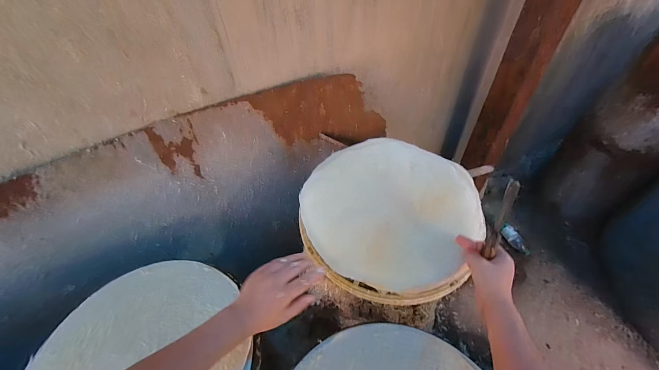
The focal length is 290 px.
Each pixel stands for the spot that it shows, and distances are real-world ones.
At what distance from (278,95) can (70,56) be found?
412mm

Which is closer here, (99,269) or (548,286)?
(99,269)

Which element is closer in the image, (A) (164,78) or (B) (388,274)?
(B) (388,274)

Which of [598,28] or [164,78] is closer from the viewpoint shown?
[164,78]

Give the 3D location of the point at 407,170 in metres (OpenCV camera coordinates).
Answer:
(0.185, -0.034, 0.681)

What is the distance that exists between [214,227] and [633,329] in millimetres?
1771

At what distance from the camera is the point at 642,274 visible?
4.064 ft

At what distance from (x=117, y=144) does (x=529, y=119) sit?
1872 mm

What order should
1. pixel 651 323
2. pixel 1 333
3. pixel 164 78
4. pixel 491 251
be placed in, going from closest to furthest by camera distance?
1. pixel 491 251
2. pixel 164 78
3. pixel 1 333
4. pixel 651 323

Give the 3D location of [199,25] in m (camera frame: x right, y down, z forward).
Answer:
(-0.271, -0.333, 0.601)

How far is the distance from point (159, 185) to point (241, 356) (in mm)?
522

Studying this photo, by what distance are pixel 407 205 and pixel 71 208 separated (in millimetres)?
797

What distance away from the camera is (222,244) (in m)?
0.999

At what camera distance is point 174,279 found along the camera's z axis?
1.884 ft

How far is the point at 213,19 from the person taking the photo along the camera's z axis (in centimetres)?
60.6

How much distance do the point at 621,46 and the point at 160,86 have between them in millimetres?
2121

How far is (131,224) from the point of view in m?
0.810

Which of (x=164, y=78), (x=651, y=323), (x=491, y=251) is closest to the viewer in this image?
(x=491, y=251)

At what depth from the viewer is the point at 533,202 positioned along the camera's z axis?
1631 millimetres

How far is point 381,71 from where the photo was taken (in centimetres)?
89.1

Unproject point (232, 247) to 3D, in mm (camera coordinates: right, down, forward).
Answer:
(-347, 223, 1027)

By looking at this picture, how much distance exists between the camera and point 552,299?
131.5cm

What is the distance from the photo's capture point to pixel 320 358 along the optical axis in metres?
0.475
